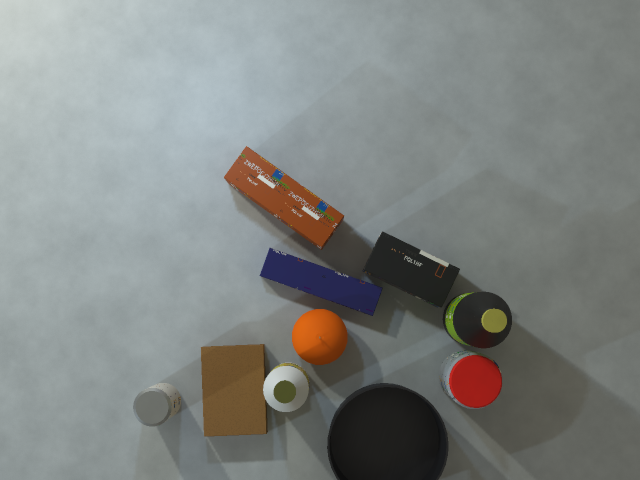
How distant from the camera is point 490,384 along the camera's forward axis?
5.987 ft

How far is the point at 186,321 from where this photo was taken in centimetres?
197.3

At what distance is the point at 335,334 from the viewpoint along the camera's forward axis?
1.90 meters

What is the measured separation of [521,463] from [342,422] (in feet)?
0.89

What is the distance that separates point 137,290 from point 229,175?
9.23 inches

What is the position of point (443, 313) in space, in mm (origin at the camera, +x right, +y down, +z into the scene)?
(182, 108, 1970)

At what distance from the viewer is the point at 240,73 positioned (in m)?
1.99

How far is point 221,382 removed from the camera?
6.337 feet

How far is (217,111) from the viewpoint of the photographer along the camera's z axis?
1.99 metres

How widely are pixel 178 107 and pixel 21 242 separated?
307 millimetres

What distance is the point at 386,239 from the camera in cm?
190.2

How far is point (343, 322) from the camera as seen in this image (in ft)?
6.33

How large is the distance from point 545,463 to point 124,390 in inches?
24.73

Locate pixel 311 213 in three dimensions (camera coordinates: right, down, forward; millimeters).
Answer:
(-12, -37, 1887)

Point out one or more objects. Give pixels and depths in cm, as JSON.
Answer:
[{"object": "box", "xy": [234, 390], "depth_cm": 193.1}]
